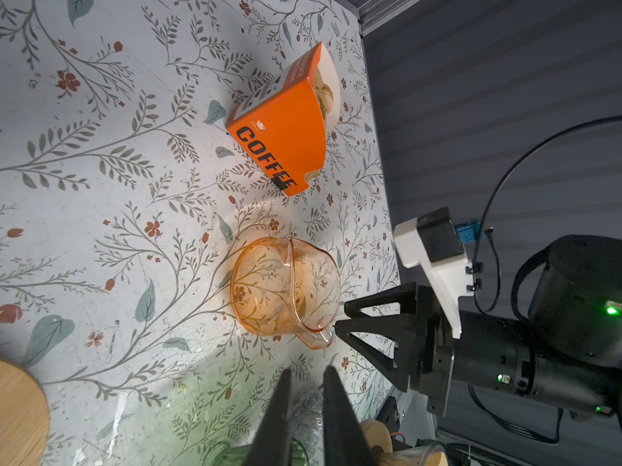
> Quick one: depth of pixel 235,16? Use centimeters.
The camera is 30 cm from pixel 235,16.
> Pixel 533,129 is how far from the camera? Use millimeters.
Estimated at 471 mm.
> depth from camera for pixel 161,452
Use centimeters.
Its depth is about 22 cm.
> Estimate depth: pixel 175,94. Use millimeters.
Around 247 mm.
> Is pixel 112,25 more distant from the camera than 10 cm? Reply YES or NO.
YES
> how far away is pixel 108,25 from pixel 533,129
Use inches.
About 24 in apart.
